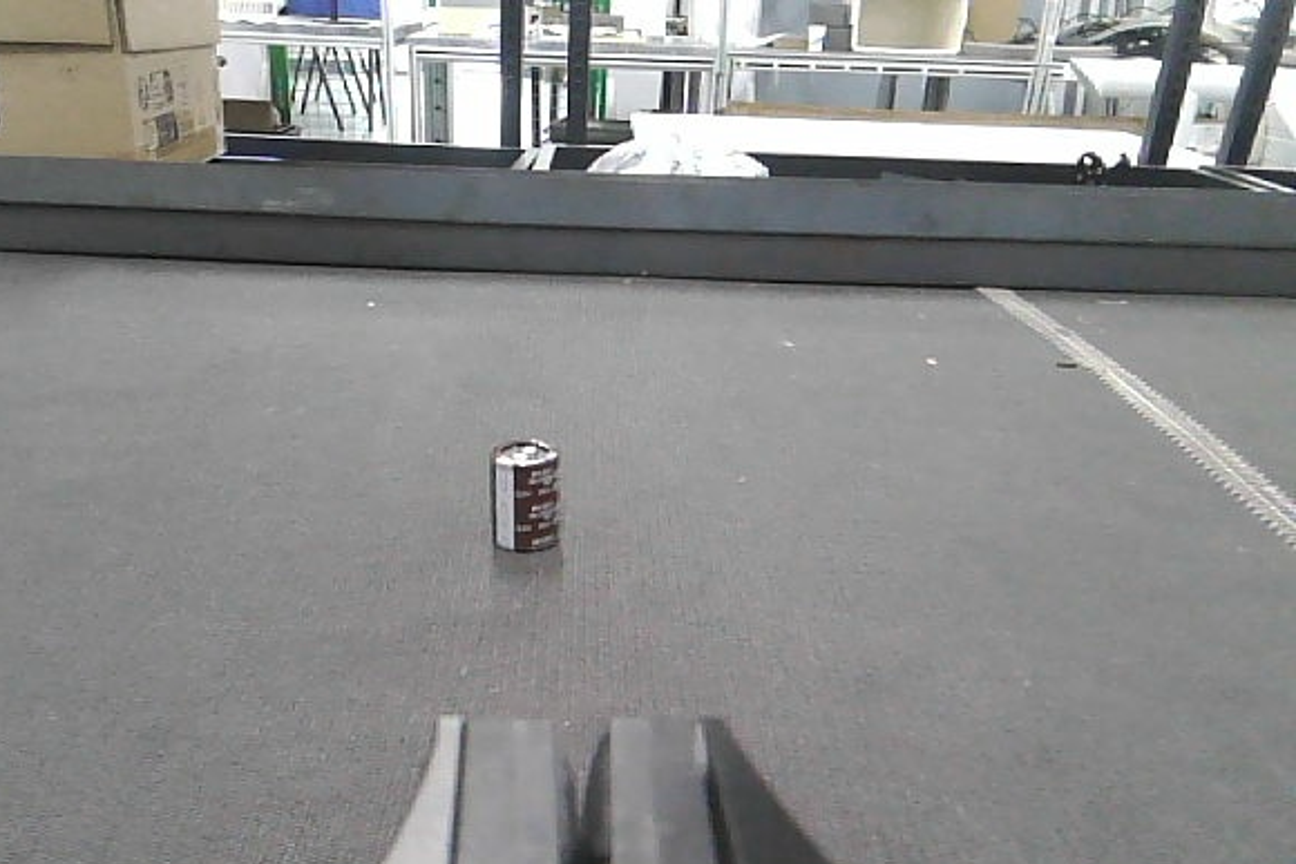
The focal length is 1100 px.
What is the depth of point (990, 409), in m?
0.652
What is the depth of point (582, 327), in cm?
78.3
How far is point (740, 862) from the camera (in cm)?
8.9
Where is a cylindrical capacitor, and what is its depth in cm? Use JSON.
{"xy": [526, 494], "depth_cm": 46.6}
